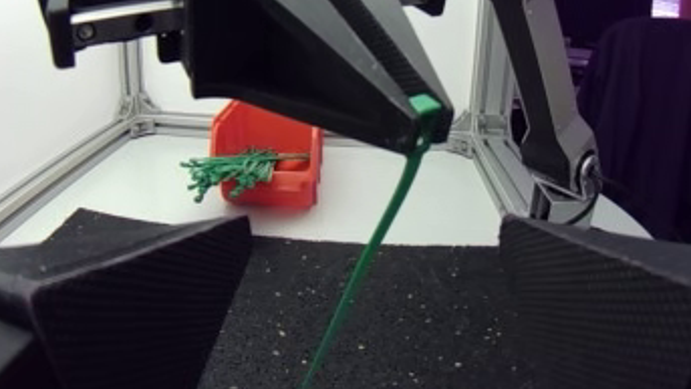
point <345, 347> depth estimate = 39.5 centimetres
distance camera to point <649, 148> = 96.8 centimetres
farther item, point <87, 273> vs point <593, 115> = point <593, 115>
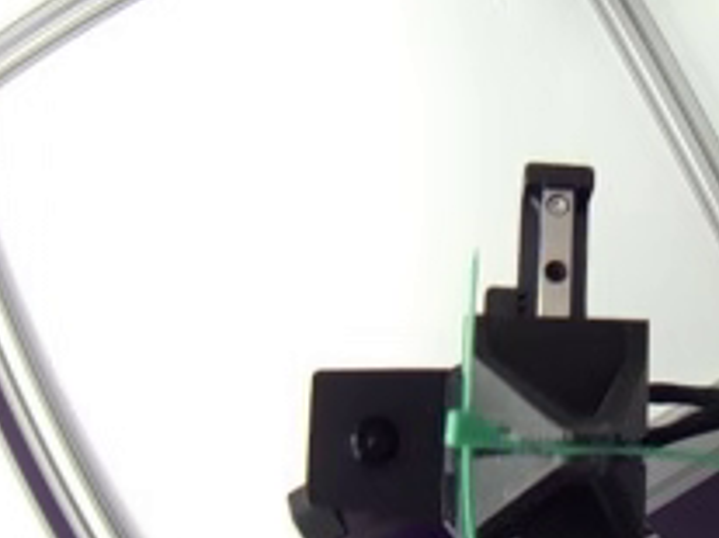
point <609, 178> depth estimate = 80.8 centimetres
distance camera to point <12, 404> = 78.3 centimetres
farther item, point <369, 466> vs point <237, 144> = point <237, 144>
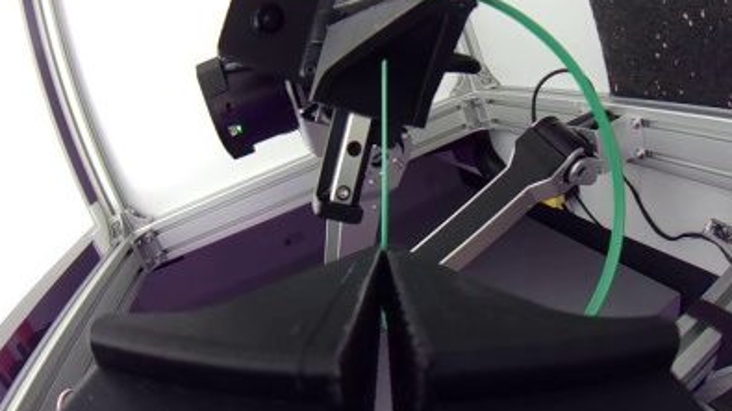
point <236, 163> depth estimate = 75.9 centimetres
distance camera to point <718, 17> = 26.0 centimetres
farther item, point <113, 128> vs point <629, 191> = point <113, 128>
